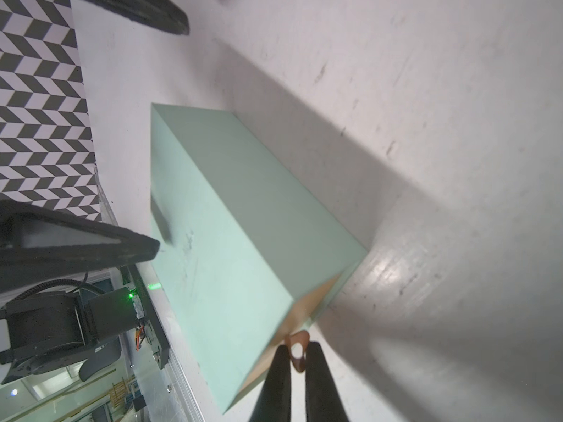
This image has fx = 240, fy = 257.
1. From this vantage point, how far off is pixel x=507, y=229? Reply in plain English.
That's 2.1 inches.
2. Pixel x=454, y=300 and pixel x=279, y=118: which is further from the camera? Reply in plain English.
pixel x=279, y=118
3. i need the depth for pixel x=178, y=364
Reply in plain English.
Around 11.4 inches.
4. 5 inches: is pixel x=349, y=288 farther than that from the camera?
no
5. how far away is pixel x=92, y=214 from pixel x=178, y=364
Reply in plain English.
About 19.6 inches.
